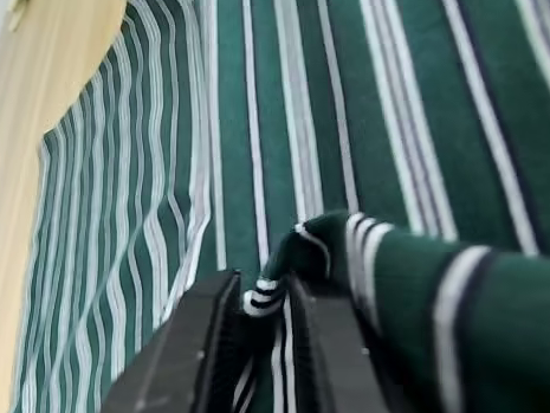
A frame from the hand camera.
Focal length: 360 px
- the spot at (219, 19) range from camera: 16.1 cm
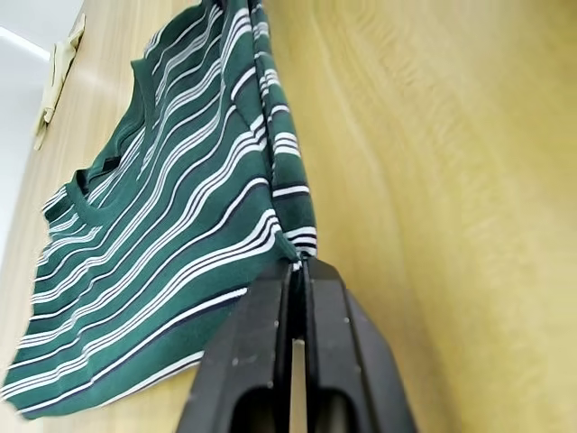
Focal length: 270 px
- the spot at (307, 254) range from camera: 10.8 cm
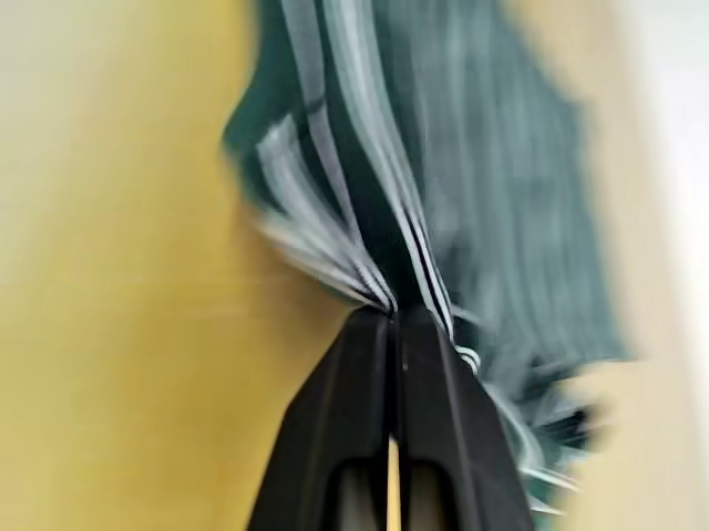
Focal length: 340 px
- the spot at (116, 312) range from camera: 8.5 cm
